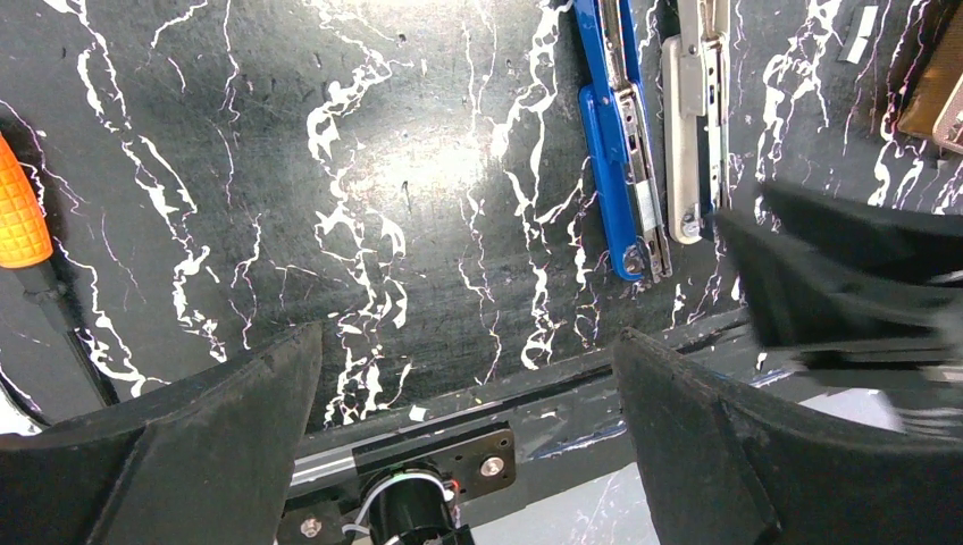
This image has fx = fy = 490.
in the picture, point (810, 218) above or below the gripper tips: Above.
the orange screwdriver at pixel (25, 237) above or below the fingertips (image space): Above.
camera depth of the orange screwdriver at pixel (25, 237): 9 in.
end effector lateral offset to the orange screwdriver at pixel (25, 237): Left: 8 in.
